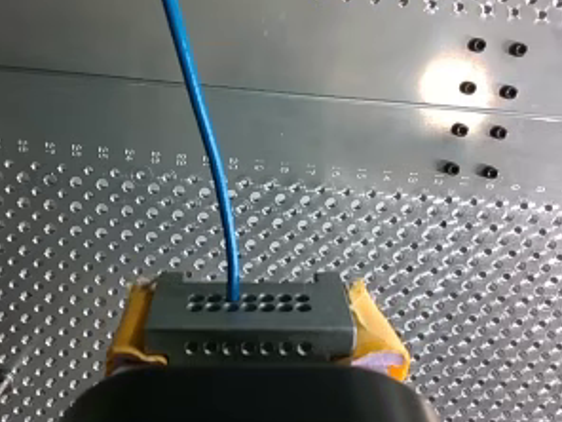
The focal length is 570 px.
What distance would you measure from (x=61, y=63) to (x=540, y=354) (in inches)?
17.92

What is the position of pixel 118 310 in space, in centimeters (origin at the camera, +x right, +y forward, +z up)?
(-13.5, 46.6, -8.3)

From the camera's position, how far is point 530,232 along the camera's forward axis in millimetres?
474

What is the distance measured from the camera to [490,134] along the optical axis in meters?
0.447

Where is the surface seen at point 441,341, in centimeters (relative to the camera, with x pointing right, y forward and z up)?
(13.6, 49.7, -11.1)

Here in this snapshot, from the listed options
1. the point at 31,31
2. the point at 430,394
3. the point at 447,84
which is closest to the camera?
the point at 31,31

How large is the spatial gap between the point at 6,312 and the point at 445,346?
370 mm

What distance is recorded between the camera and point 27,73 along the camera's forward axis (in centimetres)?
40.7

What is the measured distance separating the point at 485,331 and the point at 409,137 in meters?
0.184

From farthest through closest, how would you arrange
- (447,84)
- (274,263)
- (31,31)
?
(274,263)
(447,84)
(31,31)

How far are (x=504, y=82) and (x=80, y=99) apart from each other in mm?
312

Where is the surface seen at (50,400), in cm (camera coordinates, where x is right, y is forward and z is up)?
(-20.3, 48.7, -16.6)

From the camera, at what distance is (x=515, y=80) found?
0.437 metres

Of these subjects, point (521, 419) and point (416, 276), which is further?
point (521, 419)

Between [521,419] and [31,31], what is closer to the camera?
[31,31]

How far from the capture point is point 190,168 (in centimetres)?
43.7

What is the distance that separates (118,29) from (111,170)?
0.103 m

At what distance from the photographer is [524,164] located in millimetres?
457

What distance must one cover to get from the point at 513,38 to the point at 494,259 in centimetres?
17.0

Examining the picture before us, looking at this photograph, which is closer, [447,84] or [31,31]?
[31,31]

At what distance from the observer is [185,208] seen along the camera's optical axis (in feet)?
1.462

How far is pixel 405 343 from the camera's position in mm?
495

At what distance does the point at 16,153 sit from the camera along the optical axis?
423 millimetres
